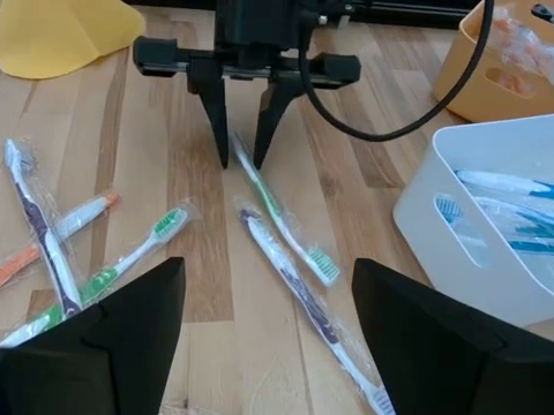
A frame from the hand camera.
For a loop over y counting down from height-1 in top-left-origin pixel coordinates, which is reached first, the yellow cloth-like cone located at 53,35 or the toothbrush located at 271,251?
the toothbrush
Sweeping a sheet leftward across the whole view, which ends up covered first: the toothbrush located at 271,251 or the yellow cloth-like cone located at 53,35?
the toothbrush
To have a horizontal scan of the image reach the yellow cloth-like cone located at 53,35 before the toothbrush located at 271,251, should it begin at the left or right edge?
left
